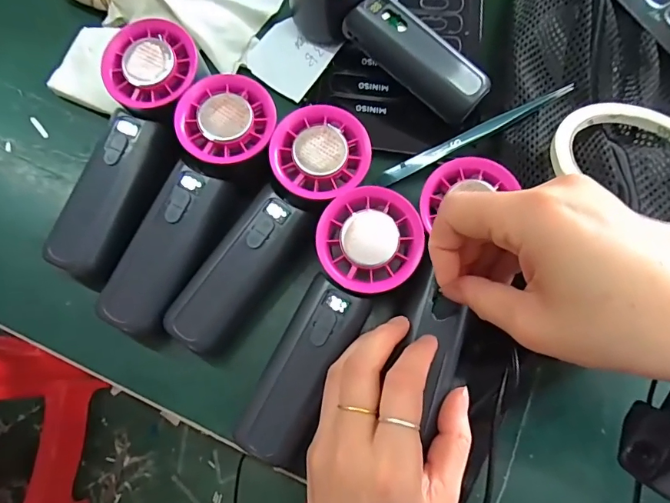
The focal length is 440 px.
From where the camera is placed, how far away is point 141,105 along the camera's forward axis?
260mm

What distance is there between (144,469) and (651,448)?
95.0 cm

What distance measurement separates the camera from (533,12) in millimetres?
298

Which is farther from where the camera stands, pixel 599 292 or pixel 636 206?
pixel 636 206

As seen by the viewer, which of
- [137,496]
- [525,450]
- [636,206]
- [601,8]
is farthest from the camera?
[137,496]

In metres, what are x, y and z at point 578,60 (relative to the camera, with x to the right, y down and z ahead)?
(0.161, -0.126, 0.289)

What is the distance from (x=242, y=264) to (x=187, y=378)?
0.082 m

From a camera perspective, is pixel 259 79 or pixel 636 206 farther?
pixel 259 79

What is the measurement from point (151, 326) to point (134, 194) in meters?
0.083

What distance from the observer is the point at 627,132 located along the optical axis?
27.0 centimetres

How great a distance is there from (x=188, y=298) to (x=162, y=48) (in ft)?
0.489

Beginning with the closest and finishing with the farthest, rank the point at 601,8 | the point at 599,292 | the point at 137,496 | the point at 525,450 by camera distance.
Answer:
the point at 599,292 → the point at 525,450 → the point at 601,8 → the point at 137,496

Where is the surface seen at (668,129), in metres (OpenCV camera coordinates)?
(0.193, -0.071, 0.254)

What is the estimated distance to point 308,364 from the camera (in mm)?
234

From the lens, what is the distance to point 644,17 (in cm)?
29.7

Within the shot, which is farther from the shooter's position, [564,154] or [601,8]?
[601,8]

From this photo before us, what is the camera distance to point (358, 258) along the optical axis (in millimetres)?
233

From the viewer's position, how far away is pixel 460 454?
8.62 inches

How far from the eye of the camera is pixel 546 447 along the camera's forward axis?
0.261 meters

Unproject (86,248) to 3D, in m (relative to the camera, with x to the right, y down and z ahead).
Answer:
(-0.146, -0.002, 0.257)

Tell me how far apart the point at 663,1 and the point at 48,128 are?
1.421 feet

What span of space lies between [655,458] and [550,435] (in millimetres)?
102

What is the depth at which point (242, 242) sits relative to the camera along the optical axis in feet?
0.820
